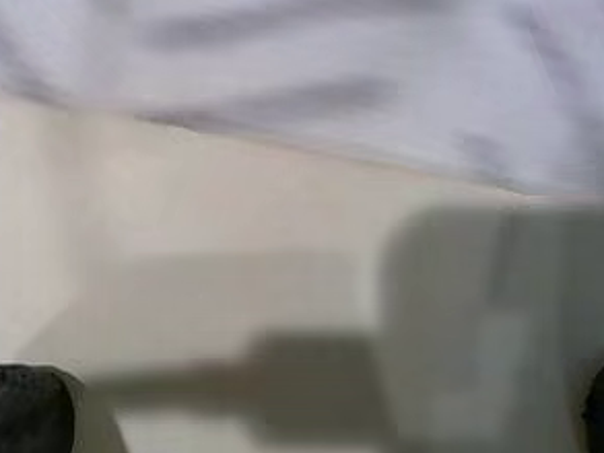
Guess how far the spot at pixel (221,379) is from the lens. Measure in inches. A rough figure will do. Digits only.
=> 4
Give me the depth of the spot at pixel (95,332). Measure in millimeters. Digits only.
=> 106
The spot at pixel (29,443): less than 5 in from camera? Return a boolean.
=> true
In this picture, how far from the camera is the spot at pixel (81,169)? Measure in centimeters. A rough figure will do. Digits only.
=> 11
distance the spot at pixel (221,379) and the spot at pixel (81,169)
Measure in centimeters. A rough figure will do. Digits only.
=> 3
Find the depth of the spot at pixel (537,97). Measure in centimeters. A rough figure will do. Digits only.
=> 11
